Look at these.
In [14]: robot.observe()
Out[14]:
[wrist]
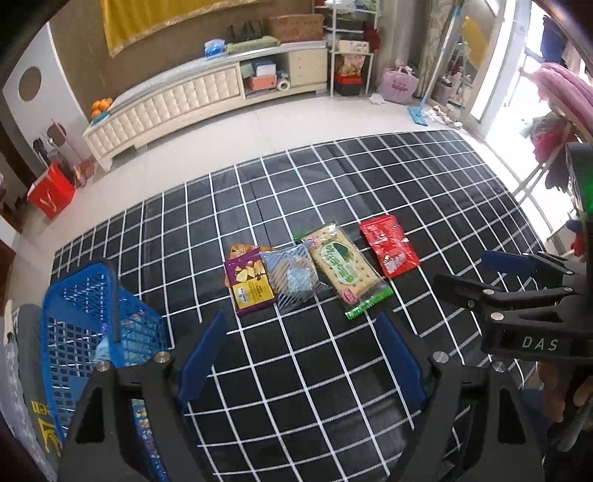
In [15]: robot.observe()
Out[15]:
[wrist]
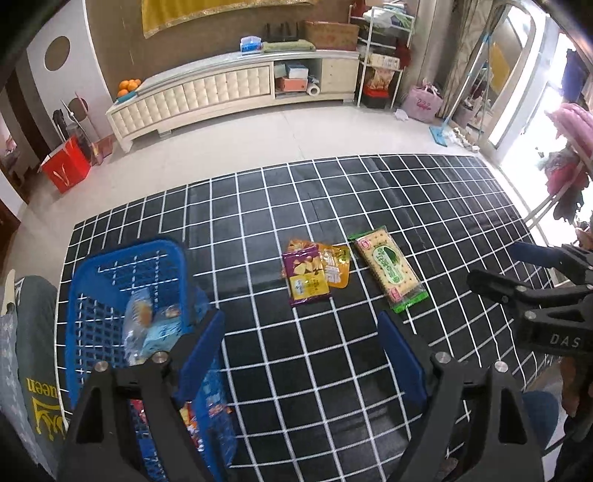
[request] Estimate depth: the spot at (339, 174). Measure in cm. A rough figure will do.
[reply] 42
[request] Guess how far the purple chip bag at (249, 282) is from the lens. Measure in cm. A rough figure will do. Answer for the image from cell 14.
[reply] 28
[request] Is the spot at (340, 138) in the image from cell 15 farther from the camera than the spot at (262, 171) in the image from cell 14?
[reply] yes
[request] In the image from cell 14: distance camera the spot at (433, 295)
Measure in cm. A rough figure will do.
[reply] 27
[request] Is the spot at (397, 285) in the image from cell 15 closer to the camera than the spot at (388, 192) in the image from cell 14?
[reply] yes
